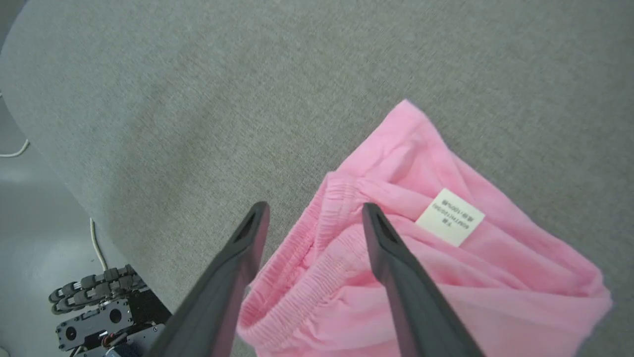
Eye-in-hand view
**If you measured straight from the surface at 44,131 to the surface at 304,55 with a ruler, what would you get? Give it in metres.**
0.303 metres

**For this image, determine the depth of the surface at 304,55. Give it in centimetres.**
The surface at 304,55 sits about 19.5 centimetres away.

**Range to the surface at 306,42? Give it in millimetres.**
Depth: 197 millimetres.

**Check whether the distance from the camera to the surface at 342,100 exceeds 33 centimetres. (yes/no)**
No

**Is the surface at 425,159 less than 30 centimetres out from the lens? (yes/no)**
Yes

